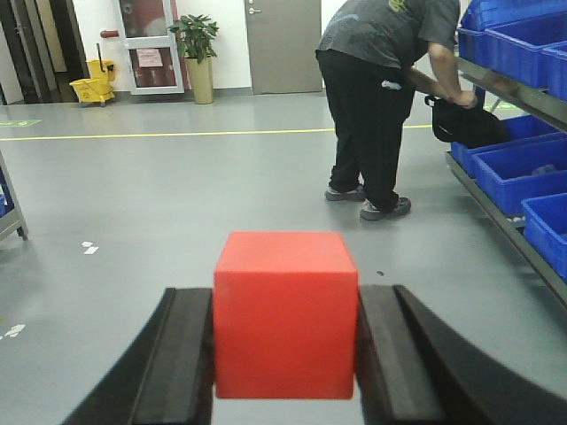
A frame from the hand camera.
Q1. Depth estimate for point x=227, y=298, please.
Options: 0.16 metres | 0.06 metres | 0.10 metres | 0.27 metres
A1. 0.10 metres

Q2. Estimate how far from the lens point x=377, y=395 is.
Options: 0.08 metres | 0.04 metres
A2. 0.08 metres

Q3. How much distance separates the camera from point x=450, y=263?
Options: 1.04 metres | 5.82 metres | 3.27 metres | 1.84 metres
A3. 1.84 metres

Q4. How much distance separates the camera from the red block at x=286, y=314?
Options: 0.46 metres | 0.98 metres | 0.21 metres | 0.10 metres
A4. 0.10 metres

Q5. What's the distance from my viewpoint to point x=188, y=257?
Options: 2.02 metres | 1.40 metres
A5. 2.02 metres

Q6. 2 metres — is point x=555, y=388 closer than that to the camera?
Options: No | Yes
A6. Yes

